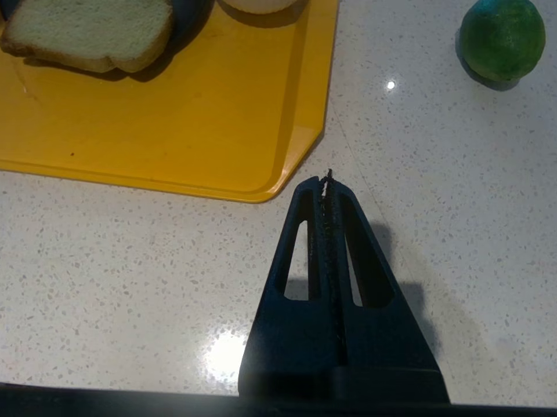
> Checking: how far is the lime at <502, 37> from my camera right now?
Around 30.4 cm.
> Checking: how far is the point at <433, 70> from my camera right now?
Around 34.6 cm.
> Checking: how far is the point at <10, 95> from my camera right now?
Around 34.2 cm.
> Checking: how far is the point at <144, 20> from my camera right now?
Around 32.1 cm.
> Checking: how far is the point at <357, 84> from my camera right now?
Around 35.2 cm.
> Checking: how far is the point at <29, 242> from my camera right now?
Around 31.2 cm.
